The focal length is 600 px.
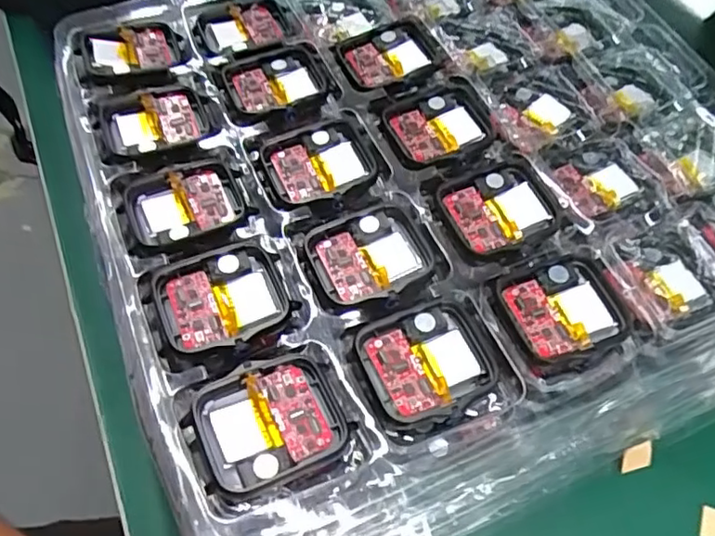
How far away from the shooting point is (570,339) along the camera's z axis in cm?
20.9

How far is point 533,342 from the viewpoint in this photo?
0.209 m

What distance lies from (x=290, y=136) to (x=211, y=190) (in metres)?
0.040

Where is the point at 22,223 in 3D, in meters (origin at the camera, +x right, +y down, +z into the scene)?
(-0.623, -0.082, 1.124)

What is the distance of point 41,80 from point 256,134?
29.2 cm

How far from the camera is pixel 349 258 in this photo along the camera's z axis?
22.2 cm

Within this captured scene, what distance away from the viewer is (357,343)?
0.664 feet

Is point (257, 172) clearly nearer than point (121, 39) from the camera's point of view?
Yes

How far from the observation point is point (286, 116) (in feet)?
0.840

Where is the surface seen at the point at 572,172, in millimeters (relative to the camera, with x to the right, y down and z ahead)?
(94, -42, 265)

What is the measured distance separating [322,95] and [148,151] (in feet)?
0.256

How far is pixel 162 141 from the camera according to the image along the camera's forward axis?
0.253 meters

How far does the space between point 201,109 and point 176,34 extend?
51 mm

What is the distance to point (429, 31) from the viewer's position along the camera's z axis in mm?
292

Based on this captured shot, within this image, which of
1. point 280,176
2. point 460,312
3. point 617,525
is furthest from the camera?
point 617,525

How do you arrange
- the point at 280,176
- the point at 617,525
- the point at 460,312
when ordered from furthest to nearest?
1. the point at 617,525
2. the point at 280,176
3. the point at 460,312

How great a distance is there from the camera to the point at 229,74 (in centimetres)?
27.1

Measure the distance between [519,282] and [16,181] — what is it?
121.8 centimetres

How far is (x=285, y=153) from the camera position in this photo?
0.245 m

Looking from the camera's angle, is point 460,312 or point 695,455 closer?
point 460,312

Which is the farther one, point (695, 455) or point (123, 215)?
point (695, 455)

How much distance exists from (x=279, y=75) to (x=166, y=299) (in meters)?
0.121

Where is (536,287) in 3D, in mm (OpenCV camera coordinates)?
(65, 7, 220)
